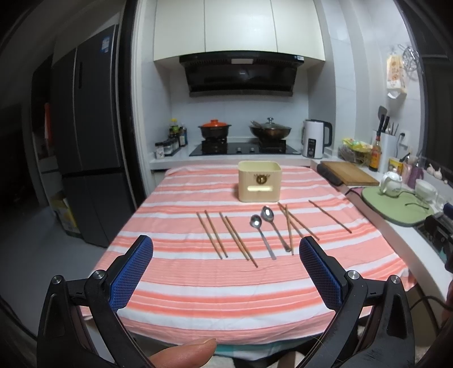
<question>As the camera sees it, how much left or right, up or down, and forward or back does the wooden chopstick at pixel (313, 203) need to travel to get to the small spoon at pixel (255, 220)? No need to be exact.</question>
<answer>25 cm left, 4 cm down and 9 cm back</answer>
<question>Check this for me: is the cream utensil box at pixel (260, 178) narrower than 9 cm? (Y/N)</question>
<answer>N</answer>
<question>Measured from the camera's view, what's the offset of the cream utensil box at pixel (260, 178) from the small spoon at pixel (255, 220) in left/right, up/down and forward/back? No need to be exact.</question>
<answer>3 cm right, 13 cm up and 9 cm forward</answer>
